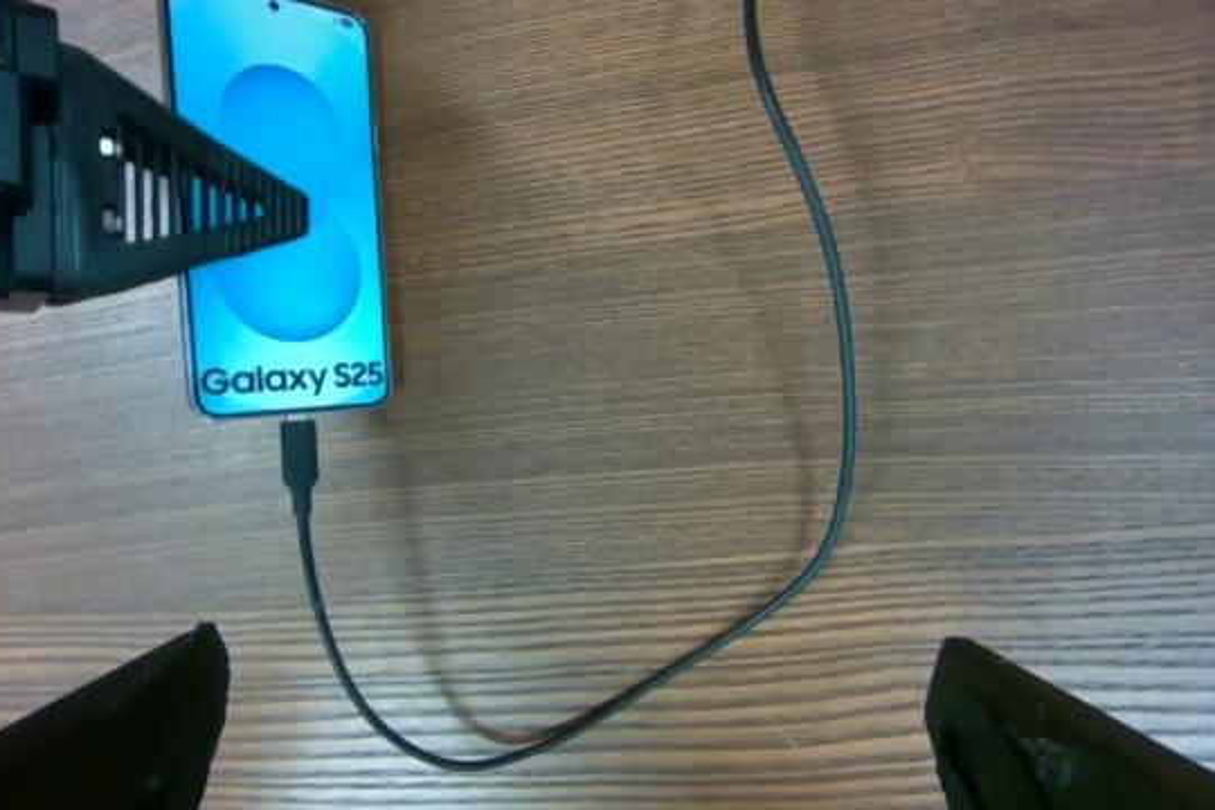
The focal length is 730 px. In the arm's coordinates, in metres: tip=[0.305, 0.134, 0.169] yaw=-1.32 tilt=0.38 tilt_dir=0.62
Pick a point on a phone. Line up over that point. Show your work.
Phone: at (266, 57)
Spot straight below the gripper: (648, 460)
Error right in the picture ≈ -0.132 m
Error up in the picture ≈ 0.142 m
Picture right, in the arm's axes = (cos(yaw), sin(yaw)) = (cos(-1.32), sin(-1.32)) = (0.248, -0.969)
Picture up, in the arm's axes = (-sin(yaw), cos(yaw)) = (0.969, 0.248)
Move = error right × picture right + error up × picture up = -0.132 × (0.248, -0.969) + 0.142 × (0.969, 0.248) = (0.105, 0.163) m
Goal = tip + move = (0.305, 0.134) + (0.105, 0.163) = (0.410, 0.297) m
Length of the move = √(0.105² + 0.163²) = 0.194 m
Lined up to begin with (within 0.02 m)? 0.194 ≥ 0.02, so no
